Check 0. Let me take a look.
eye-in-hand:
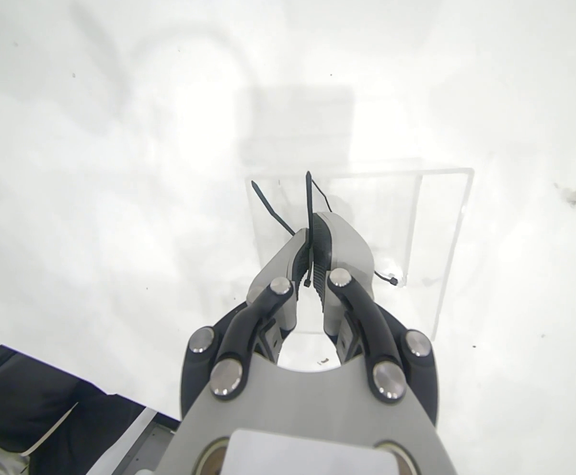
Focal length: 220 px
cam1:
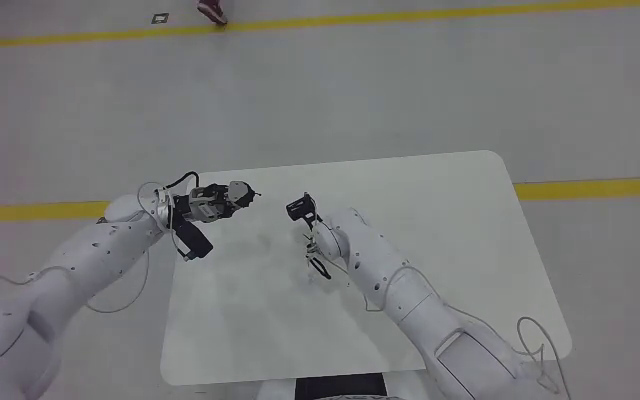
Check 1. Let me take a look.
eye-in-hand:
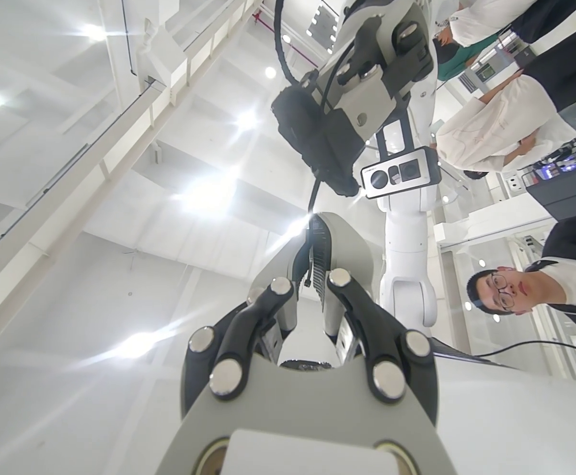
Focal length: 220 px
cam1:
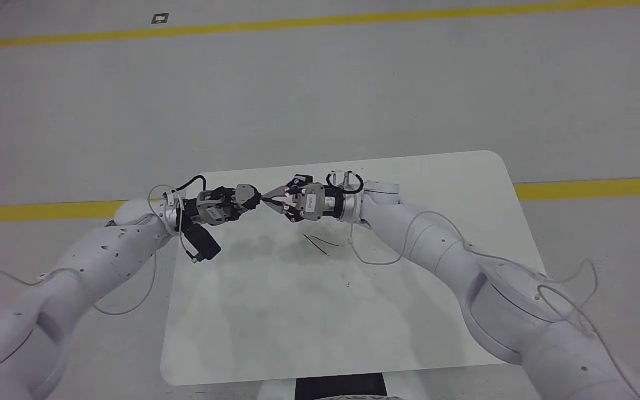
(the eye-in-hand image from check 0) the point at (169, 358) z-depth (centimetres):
23.8
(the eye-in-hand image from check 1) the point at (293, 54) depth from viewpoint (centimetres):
606.4
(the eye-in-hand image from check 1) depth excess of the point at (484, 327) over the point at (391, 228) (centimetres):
426.9
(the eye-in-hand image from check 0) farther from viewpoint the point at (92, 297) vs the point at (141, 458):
point at (141, 458)
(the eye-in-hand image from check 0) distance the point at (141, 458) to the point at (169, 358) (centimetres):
48.9
